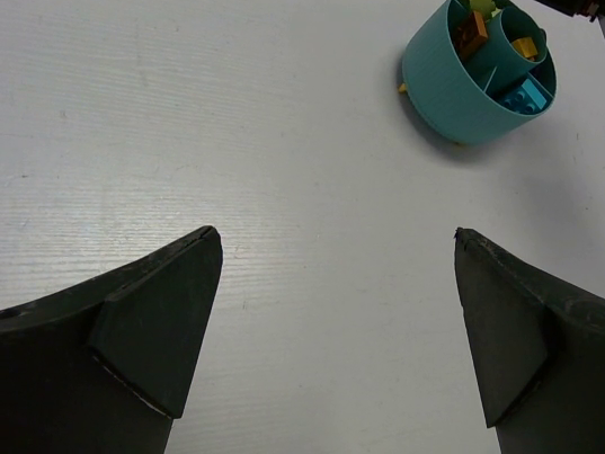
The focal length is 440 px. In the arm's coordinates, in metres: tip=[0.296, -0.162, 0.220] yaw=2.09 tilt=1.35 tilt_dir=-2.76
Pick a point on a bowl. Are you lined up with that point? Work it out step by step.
Bowl: at (451, 82)
Spot straight below the gripper: (199, 316)
Error right in the image: about 0.183 m
Error up in the image: about 0.218 m
Image right, in the arm's axes = (cos(yaw), sin(yaw)) = (cos(2.09), sin(2.09)) = (-0.496, 0.868)
Image up, in the arm's axes = (-sin(yaw), cos(yaw)) = (-0.868, -0.496)
Move = error right * image right + error up * image up = 0.183 * (-0.496, 0.868) + 0.218 * (-0.868, -0.496) = (-0.280, 0.051) m
New position = tip + move = (0.296, -0.162) + (-0.280, 0.051) = (0.016, -0.111) m
Distance to move = sqrt((-0.280)^2 + 0.051^2) = 0.285 m
Lined up (within 0.02 m)? 0.285 >= 0.02, so no
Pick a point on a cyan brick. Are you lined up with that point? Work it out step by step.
Cyan brick: at (521, 97)
Spot straight below the gripper: (199, 316)
Error right in the image: about 0.262 m
Error up in the image: about 0.220 m
Image right, in the arm's axes = (cos(yaw), sin(yaw)) = (cos(2.09), sin(2.09)) = (-0.496, 0.868)
Image up, in the arm's axes = (-sin(yaw), cos(yaw)) = (-0.868, -0.496)
Move = error right * image right + error up * image up = 0.262 * (-0.496, 0.868) + 0.220 * (-0.868, -0.496) = (-0.321, 0.118) m
New position = tip + move = (0.296, -0.162) + (-0.321, 0.118) = (-0.025, -0.044) m
Distance to move = sqrt((-0.321)^2 + 0.118^2) = 0.342 m
Lined up (within 0.02 m)? 0.342 >= 0.02, so no
